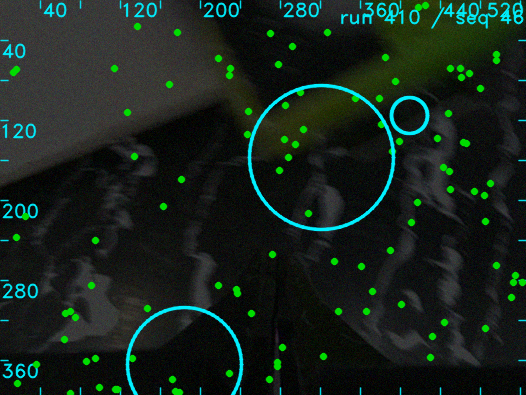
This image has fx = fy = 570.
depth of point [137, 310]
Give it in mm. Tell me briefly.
The depth of point [137, 310] is 286 mm.

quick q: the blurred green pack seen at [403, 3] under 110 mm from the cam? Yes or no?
No

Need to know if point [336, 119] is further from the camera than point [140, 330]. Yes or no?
No

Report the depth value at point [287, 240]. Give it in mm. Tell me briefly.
The range from the camera to point [287, 240] is 291 mm.

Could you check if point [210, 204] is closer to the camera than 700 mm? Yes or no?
Yes

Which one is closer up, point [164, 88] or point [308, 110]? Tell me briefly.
The nearer to the camera, of point [164, 88] and point [308, 110], is point [308, 110].

